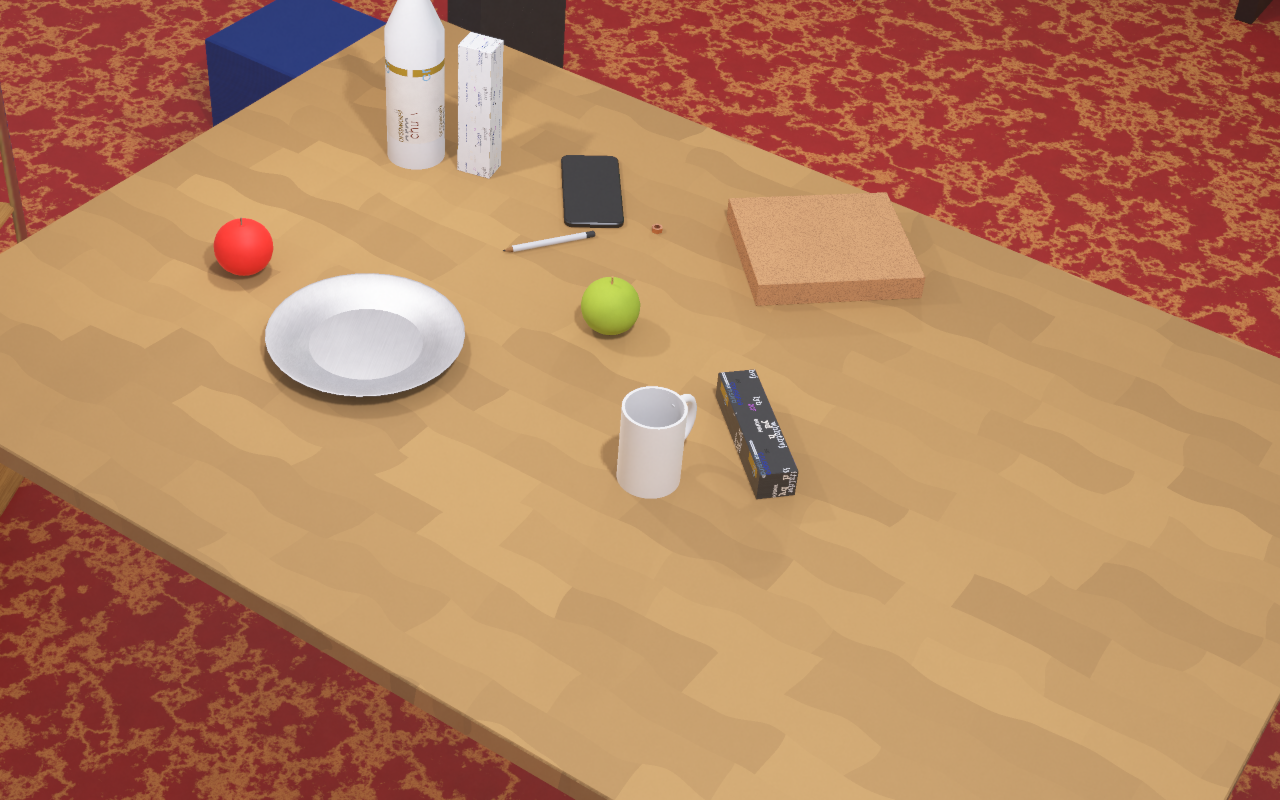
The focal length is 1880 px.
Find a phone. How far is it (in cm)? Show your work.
Pixel: (591, 191)
Edge pixels: (562, 191), (620, 191)
Size in pixels = 620 - 562 = 58 px
Real size ~ 7.6 cm
Depth = focal length * real size / size in pixels = 1880 * 7.6 / 58 = 246.3 cm
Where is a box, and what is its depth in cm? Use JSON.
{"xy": [756, 434], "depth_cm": 206.2}
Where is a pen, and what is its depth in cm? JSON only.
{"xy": [551, 241], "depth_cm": 236.4}
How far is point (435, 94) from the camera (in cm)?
242.0
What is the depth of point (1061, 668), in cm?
187.7
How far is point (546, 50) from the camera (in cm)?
390.6
